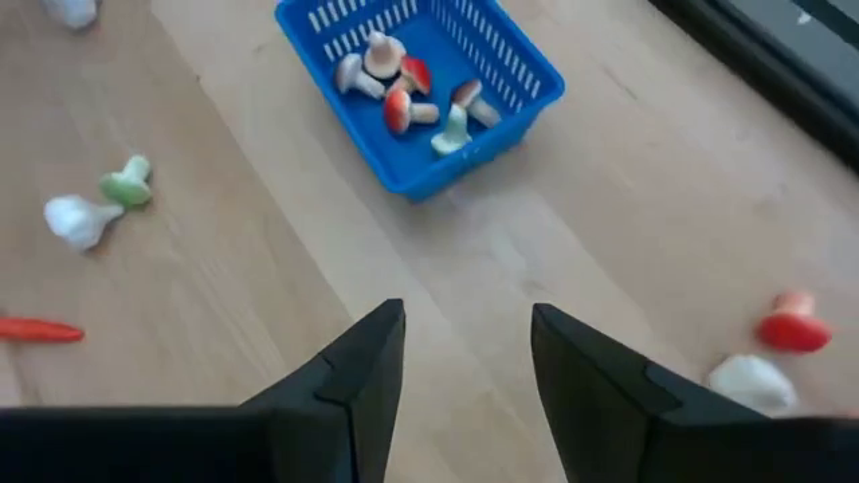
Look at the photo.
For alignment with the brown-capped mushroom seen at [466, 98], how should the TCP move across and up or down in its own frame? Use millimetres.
right: 10mm / up: 45mm
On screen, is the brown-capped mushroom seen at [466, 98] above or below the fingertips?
above
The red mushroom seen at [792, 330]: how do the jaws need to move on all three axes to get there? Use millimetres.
right: 178mm / down: 67mm / forward: 100mm
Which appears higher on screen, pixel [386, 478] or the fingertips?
the fingertips
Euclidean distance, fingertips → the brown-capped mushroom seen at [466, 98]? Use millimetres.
195mm
